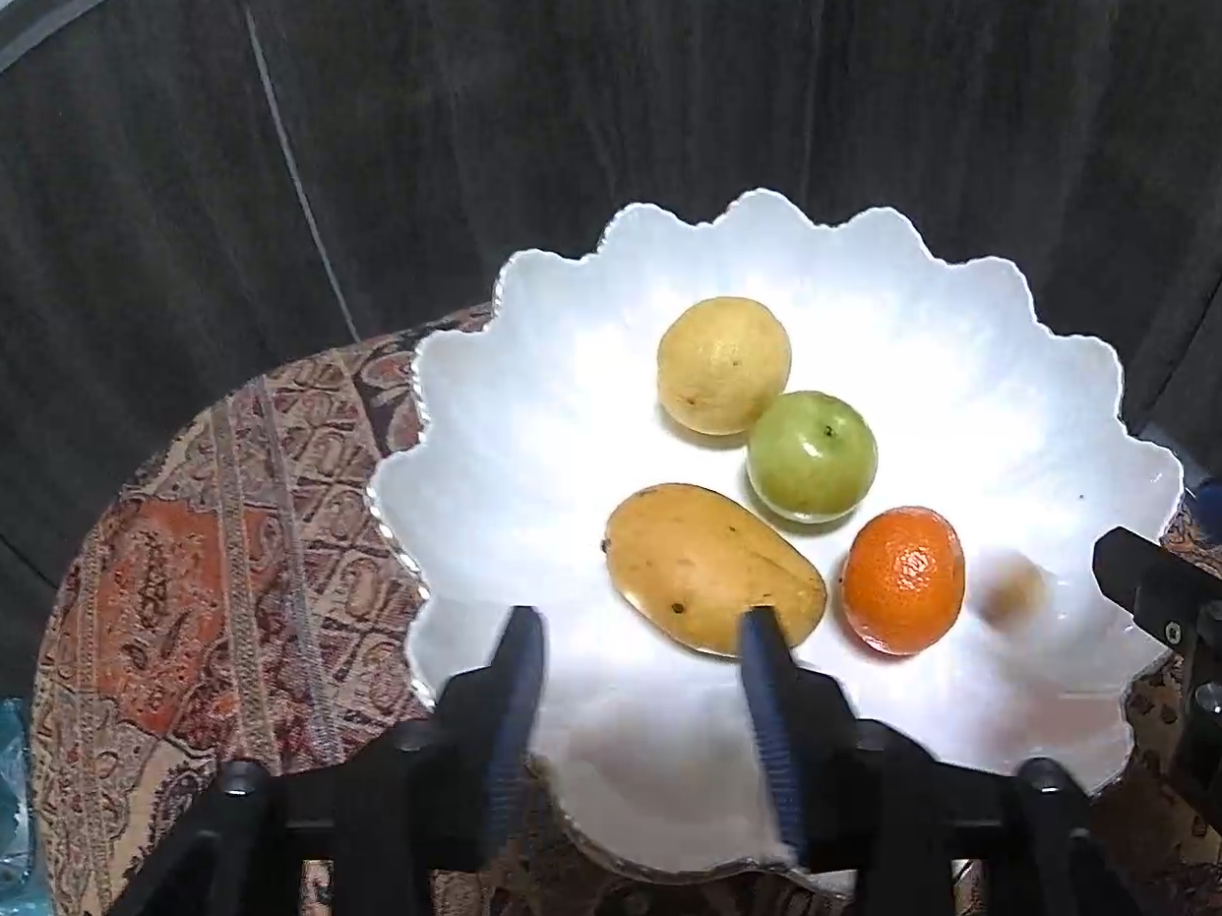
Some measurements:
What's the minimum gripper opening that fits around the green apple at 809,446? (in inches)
about 1.8 in

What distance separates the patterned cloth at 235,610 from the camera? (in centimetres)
about 21.3 cm

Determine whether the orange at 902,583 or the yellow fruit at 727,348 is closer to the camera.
the orange

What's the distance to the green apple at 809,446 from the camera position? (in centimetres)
about 19.9 cm

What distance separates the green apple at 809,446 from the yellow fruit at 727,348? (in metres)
about 0.049 m

